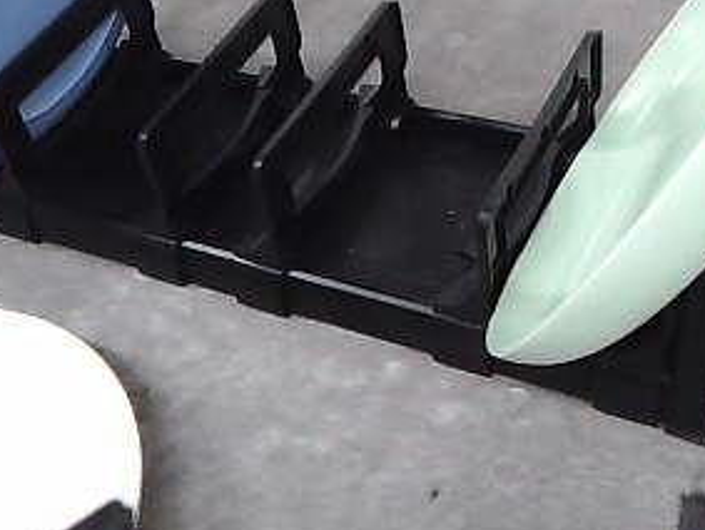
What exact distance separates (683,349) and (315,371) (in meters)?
0.143

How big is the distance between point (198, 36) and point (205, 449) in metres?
0.262

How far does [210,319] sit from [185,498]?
0.272 ft

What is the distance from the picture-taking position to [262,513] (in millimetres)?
388

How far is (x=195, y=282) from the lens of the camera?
46.9 cm

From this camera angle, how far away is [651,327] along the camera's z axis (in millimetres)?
365

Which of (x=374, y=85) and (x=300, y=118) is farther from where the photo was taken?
(x=374, y=85)

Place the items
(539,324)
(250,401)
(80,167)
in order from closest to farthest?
(539,324) → (250,401) → (80,167)

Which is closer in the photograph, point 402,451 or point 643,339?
point 643,339

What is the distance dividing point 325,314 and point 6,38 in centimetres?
17.1

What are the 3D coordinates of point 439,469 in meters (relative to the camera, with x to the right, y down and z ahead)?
(0.030, 0.070, 0.386)

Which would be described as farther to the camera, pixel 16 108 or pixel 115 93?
pixel 115 93

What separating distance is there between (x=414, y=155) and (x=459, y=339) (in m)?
0.116

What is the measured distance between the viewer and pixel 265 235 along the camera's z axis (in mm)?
428

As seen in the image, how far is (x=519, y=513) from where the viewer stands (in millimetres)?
368

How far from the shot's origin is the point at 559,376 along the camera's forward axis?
39.0 cm

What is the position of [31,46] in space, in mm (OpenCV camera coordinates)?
(-133, -91, 475)

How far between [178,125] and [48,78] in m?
0.102

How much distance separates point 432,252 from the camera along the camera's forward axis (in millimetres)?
450

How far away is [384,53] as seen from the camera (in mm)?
455

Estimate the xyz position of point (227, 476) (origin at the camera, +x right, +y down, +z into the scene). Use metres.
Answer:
(-0.044, 0.075, 0.402)

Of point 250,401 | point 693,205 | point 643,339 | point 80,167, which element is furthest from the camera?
point 80,167

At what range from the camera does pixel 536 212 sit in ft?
1.374
